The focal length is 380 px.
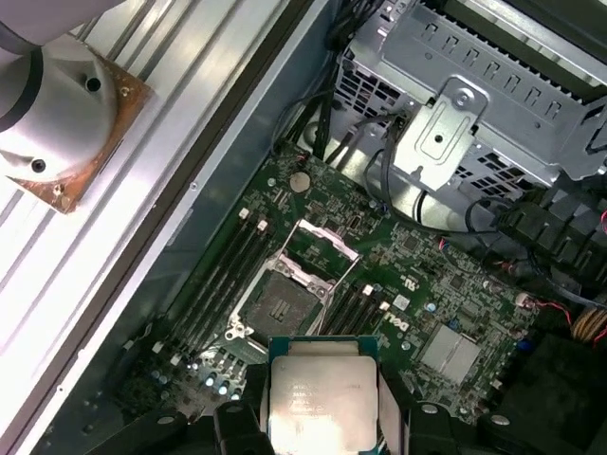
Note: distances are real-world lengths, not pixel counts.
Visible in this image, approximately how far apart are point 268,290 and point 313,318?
5.1 cm

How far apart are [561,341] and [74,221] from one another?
47.5 cm

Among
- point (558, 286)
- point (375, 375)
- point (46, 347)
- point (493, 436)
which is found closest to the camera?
point (493, 436)

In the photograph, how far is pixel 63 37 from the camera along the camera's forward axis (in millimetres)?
348

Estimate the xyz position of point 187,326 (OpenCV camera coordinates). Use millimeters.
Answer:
(-109, 91, 359)

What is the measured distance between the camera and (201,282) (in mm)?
361

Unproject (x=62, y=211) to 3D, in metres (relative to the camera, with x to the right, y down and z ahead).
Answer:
(-0.243, -0.020, 0.378)

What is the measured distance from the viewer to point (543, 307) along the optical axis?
361 mm

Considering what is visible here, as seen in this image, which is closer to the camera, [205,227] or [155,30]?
[205,227]

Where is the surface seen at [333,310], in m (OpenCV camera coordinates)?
(0.031, 0.076, 0.362)

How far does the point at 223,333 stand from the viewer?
0.360 metres

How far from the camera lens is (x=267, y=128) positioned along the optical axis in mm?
315

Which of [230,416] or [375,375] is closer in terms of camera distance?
[230,416]

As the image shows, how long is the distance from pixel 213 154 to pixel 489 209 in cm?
29.6

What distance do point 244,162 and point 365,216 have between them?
131 mm

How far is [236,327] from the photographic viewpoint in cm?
36.0

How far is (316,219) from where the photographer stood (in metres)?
0.367

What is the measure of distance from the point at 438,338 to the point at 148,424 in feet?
1.011

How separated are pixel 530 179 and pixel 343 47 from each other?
18.5 centimetres

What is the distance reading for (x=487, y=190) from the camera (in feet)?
1.201

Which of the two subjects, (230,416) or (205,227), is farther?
(205,227)

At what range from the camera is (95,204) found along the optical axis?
389 mm

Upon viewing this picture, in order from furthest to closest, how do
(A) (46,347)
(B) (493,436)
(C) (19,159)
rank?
1. (A) (46,347)
2. (C) (19,159)
3. (B) (493,436)
